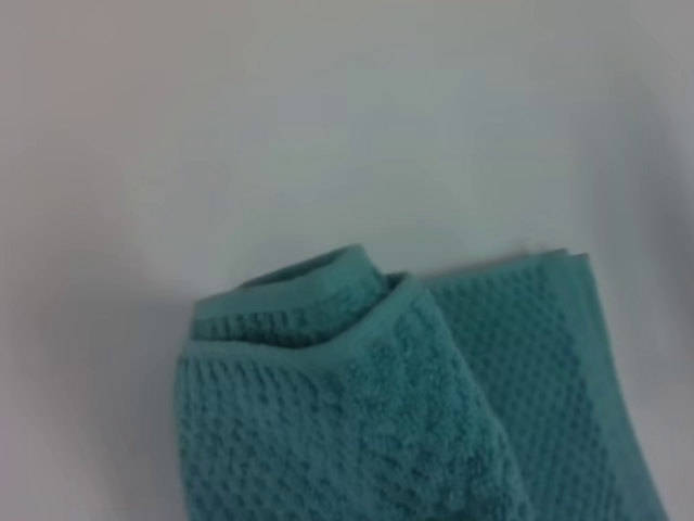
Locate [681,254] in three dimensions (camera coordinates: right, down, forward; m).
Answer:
(0.161, -0.007, 0.321)

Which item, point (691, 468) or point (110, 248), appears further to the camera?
point (691, 468)

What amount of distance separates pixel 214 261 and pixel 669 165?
225mm

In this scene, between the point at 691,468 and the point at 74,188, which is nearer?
the point at 74,188

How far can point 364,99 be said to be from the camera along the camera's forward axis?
28.5 cm

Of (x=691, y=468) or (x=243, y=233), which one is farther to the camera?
(x=691, y=468)

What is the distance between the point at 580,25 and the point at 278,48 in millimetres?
152

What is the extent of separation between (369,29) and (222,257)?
0.395 feet

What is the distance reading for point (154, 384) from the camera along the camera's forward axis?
0.24 m

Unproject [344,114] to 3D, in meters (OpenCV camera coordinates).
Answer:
(-0.001, -0.065, 0.281)

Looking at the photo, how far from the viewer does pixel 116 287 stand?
244 mm

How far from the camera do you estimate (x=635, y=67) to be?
0.33 meters

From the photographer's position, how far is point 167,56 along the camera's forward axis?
26.4cm

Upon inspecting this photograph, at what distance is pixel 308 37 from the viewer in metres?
0.28

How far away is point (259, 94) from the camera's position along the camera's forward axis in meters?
0.27

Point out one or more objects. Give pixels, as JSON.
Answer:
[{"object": "towel", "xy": [359, 414]}]

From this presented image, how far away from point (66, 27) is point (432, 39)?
0.497ft

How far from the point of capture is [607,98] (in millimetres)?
321
